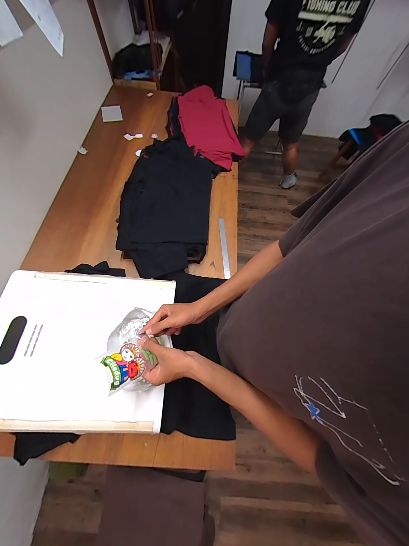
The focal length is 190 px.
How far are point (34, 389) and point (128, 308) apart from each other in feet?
0.94

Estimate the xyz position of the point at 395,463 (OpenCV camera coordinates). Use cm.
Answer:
(15.1, 15.0, 14.7)

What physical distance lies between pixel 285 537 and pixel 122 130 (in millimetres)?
2512

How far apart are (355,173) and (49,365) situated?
759mm

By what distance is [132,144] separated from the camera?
3.483 ft

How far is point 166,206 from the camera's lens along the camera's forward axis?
2.769 feet

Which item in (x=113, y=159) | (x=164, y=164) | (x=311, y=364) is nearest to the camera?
(x=311, y=364)

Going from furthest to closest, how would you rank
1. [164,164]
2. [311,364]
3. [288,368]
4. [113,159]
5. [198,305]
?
[113,159] > [164,164] > [198,305] > [288,368] > [311,364]

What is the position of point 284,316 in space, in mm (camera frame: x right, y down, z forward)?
(112, 61, 258)

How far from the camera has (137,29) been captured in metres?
1.43

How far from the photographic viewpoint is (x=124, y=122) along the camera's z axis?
3.620 feet

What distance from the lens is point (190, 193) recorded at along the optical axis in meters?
0.92

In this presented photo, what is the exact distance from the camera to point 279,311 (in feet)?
0.88

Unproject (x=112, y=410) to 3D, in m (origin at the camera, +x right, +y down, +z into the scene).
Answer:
(-0.231, 0.348, 0.468)

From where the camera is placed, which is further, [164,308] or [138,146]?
[138,146]

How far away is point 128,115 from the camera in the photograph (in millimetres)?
1115

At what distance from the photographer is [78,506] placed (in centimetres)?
107.7

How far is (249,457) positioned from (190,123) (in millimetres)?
1986

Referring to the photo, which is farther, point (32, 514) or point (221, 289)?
point (32, 514)

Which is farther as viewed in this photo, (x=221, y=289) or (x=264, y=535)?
(x=264, y=535)

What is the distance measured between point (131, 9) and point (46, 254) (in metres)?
1.79

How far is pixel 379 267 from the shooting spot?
0.18m

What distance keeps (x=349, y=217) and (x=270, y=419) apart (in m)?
0.35
